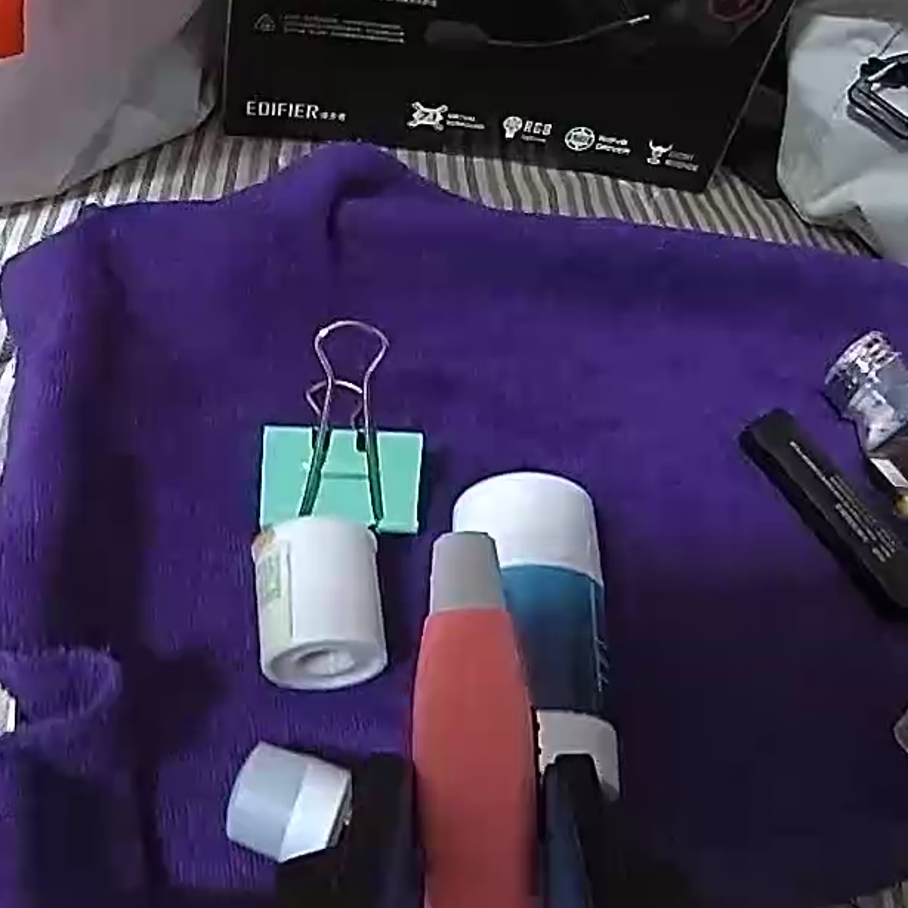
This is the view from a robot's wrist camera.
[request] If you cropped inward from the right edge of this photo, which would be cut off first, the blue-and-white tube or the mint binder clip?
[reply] the blue-and-white tube
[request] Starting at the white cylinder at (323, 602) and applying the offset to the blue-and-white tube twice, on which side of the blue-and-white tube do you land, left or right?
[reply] right
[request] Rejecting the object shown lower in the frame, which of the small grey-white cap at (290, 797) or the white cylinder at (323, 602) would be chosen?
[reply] the white cylinder
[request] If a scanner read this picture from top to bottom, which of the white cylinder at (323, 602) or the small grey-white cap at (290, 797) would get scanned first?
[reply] the white cylinder
